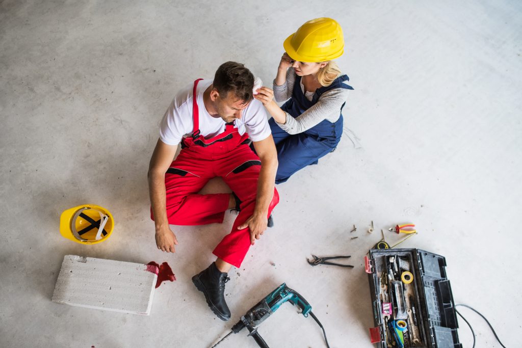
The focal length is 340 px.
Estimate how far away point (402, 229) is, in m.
2.105
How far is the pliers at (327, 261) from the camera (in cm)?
202.9
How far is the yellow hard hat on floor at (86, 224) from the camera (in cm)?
194.2
